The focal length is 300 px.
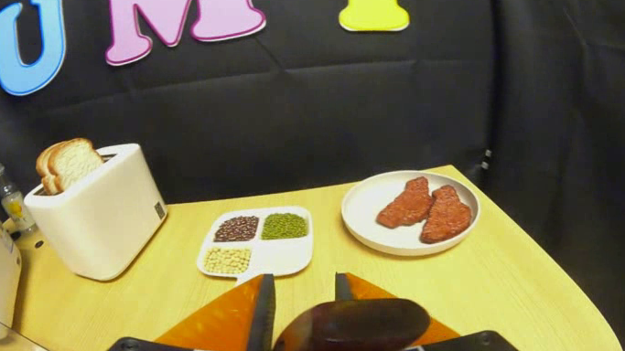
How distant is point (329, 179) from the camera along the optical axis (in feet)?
2.16

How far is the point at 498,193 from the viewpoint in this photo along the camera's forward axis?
707 millimetres

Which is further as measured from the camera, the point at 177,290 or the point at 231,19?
the point at 231,19

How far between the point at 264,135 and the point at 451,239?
0.42m

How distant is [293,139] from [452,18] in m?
0.49

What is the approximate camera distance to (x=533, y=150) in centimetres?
57.8

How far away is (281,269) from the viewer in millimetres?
333

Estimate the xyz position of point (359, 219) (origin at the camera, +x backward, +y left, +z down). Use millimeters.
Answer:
(-403, -65, 71)

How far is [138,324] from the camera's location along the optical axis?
0.26 m

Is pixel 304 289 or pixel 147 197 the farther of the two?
pixel 147 197

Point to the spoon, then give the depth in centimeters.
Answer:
(345, 343), 6.0 centimeters

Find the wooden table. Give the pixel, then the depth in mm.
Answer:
[501, 286], 247 mm

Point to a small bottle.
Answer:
[8,195]

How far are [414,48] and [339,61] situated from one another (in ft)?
0.58

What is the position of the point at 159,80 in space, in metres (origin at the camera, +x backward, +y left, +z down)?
(-0.503, 0.308, -0.210)

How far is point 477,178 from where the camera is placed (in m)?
0.74

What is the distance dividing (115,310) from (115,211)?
165mm

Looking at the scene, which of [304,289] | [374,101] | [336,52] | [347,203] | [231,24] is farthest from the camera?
[374,101]

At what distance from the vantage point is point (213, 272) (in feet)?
1.10

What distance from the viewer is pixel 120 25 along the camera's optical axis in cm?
42.9

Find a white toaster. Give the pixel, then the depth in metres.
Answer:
[98, 222], 0.319 metres
